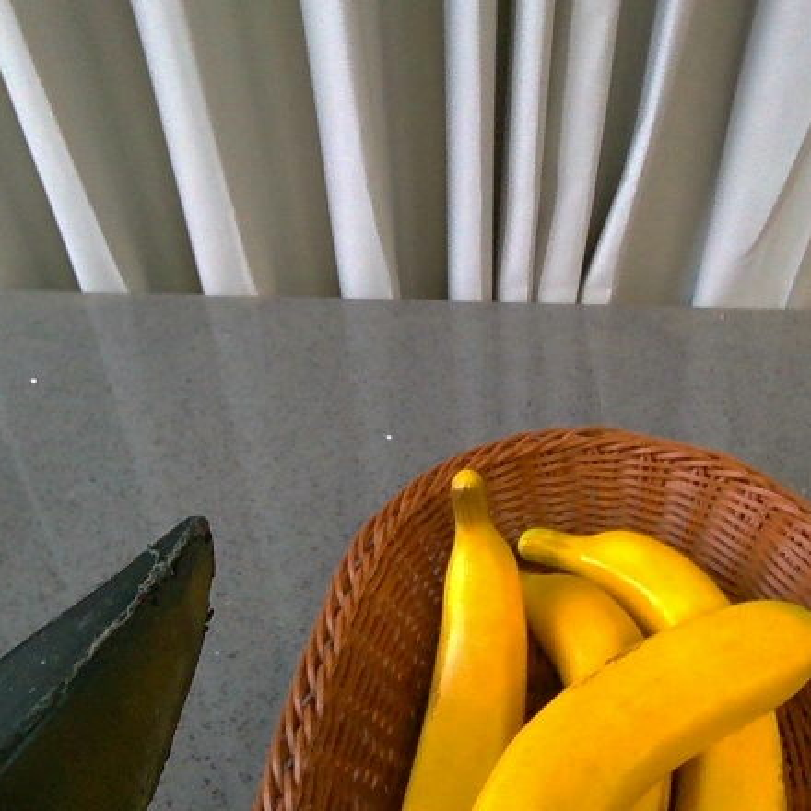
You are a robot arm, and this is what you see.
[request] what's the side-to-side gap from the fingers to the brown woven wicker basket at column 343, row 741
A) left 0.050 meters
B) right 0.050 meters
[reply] A)
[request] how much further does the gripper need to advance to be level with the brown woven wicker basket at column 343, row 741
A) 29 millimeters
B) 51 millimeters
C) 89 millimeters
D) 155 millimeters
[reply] C)
